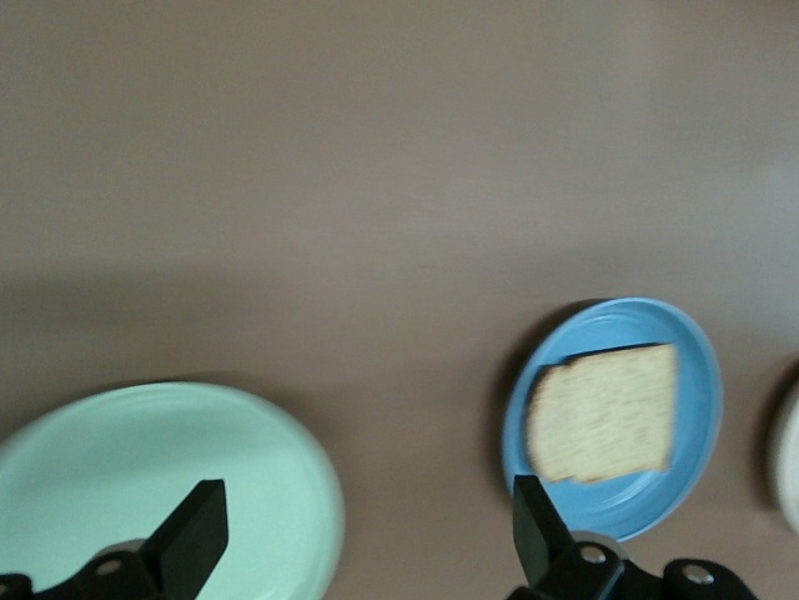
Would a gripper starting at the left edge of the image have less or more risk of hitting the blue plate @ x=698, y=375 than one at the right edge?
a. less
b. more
a
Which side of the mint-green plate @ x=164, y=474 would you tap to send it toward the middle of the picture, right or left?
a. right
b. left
b
